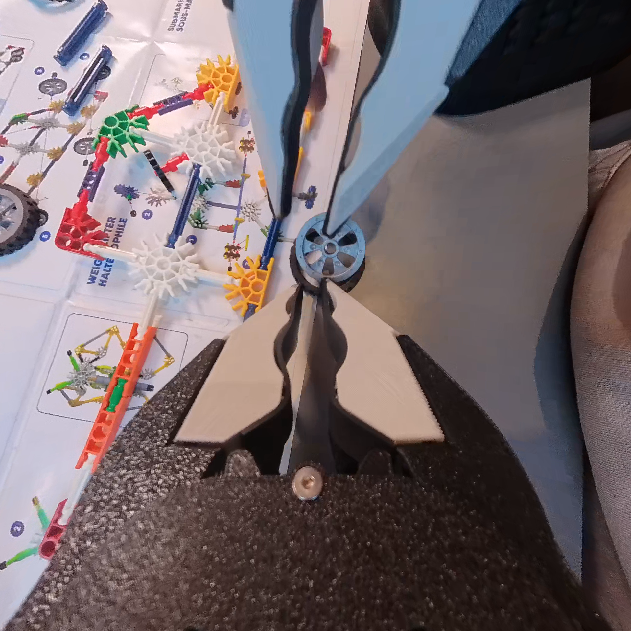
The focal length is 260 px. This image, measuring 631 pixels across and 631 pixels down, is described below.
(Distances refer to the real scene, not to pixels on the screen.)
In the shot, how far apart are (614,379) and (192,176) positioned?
9.37 inches

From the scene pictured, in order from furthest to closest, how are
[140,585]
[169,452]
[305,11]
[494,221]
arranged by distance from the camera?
1. [494,221]
2. [305,11]
3. [169,452]
4. [140,585]

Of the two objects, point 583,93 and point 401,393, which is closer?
point 401,393

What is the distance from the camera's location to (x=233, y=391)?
0.249 feet

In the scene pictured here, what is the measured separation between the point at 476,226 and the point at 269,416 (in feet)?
0.553

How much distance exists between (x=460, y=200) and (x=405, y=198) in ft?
0.114

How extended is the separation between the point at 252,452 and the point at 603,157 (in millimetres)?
267

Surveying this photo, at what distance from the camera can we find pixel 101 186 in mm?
166

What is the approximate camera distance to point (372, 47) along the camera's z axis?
0.188 meters

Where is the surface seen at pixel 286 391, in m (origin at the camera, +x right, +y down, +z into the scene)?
(-0.008, 0.022, 0.076)

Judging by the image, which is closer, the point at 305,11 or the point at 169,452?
the point at 169,452

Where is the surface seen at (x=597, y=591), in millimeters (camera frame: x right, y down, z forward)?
(137, 134, 128)

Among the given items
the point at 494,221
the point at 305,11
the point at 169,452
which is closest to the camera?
the point at 169,452

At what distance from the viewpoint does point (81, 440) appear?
14.0 centimetres

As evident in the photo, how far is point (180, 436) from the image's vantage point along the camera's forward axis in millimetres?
64

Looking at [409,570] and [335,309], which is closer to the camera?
[409,570]

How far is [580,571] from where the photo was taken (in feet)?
0.428

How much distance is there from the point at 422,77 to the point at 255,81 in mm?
53

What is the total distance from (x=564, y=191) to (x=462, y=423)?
0.624 ft

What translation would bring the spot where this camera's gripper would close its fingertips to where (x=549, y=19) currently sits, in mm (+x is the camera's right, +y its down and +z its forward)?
(147, -172, 14)

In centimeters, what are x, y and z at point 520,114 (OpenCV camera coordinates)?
(13.9, -13.6, 17.9)

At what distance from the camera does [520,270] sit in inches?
6.29

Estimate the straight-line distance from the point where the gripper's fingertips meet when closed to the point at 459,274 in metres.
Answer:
0.088

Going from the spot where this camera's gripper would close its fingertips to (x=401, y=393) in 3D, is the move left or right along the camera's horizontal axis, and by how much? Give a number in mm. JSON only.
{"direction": "right", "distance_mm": 24}

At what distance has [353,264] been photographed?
0.469 feet

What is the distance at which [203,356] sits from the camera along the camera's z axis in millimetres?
88

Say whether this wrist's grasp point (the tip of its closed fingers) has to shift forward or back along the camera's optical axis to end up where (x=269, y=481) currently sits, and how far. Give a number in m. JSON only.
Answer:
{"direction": "back", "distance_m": 0.100}
